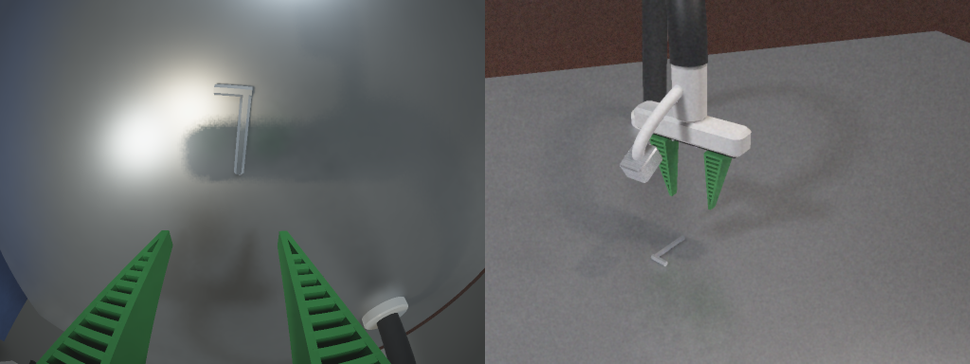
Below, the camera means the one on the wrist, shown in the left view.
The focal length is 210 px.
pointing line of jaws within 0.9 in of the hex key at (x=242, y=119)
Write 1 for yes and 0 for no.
0
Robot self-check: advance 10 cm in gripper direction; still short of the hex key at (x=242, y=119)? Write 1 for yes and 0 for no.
0
